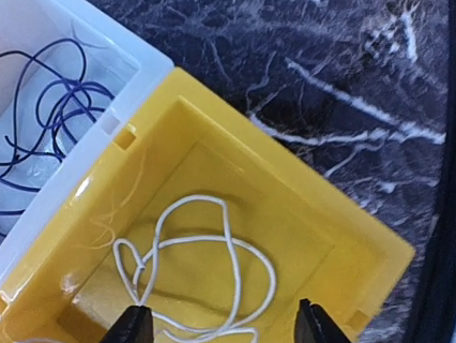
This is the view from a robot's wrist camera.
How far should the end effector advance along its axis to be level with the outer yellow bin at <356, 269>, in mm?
approximately 34 mm

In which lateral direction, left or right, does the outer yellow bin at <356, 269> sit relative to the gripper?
right

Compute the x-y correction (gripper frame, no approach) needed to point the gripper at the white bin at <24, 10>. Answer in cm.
11.5 cm to the left; 7.5 cm up

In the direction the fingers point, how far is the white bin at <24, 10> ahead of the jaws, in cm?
approximately 13.3 cm

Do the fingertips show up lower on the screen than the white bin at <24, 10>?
yes

